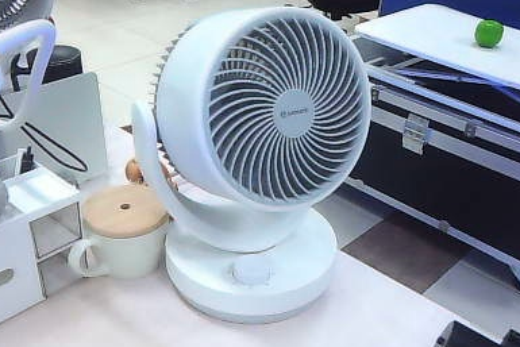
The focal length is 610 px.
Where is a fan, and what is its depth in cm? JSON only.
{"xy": [262, 118], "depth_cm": 57.4}
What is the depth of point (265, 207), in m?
0.59
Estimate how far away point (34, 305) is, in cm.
69.5
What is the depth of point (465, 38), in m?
1.93
